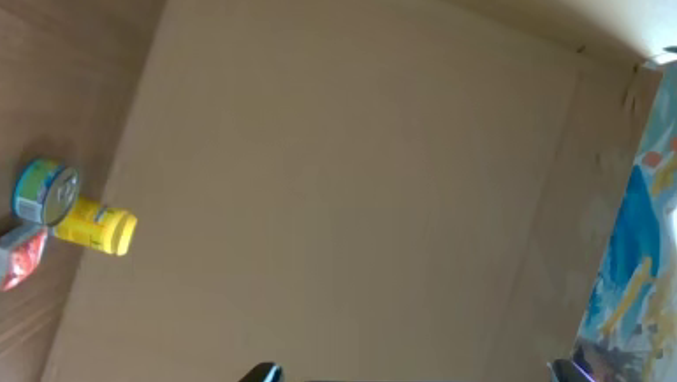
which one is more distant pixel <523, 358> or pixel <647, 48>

pixel <523, 358>

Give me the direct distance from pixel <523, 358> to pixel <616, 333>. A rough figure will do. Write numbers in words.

eighty inches

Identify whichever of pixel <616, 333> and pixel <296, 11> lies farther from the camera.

pixel <616, 333>

